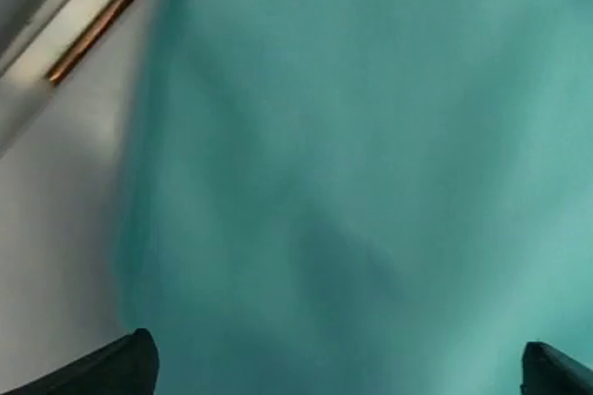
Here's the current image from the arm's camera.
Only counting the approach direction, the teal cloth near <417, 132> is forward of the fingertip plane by 12 cm.
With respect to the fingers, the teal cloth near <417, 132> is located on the right.
